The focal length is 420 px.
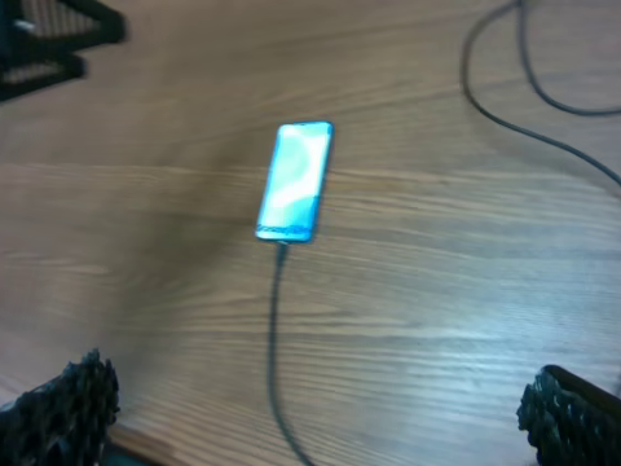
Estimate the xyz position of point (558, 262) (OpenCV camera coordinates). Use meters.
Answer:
(0.224, 0.026, 0.367)

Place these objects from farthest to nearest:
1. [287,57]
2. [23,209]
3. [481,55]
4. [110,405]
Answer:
[23,209]
[287,57]
[481,55]
[110,405]

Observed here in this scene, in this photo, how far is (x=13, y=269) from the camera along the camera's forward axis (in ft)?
2.415

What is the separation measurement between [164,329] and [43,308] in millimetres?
260

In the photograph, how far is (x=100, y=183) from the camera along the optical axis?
703mm

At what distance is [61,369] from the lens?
60.7 cm

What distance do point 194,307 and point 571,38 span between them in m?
0.529

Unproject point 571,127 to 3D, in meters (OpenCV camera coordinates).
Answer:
(0.258, -0.104, 0.400)

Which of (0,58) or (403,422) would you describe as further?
(403,422)

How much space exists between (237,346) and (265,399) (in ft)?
0.229

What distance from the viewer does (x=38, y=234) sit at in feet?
2.413

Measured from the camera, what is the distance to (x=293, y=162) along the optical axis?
0.527 meters

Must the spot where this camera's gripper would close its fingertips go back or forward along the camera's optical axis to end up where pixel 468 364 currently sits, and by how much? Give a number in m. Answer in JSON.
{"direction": "forward", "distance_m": 0.278}

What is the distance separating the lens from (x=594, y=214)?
1.201 ft

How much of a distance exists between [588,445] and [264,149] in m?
0.525

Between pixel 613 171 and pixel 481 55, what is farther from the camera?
pixel 481 55

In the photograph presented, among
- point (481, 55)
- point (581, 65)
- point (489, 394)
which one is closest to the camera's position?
point (489, 394)

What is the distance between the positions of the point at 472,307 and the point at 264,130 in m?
0.356

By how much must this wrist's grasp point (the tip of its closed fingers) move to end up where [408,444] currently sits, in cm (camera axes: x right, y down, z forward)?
(8.4, 15.6, 27.8)

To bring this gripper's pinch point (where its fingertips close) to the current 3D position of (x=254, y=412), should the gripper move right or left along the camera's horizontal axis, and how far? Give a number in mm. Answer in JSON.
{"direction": "left", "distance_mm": 64}

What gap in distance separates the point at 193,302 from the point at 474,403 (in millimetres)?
344

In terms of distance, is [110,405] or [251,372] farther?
[251,372]

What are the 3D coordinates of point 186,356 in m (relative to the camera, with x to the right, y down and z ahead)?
(-0.148, 0.149, 0.514)

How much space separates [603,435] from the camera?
0.072 m

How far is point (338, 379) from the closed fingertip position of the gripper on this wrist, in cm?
34.6

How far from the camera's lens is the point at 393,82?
1.678 ft

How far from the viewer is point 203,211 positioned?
578 millimetres
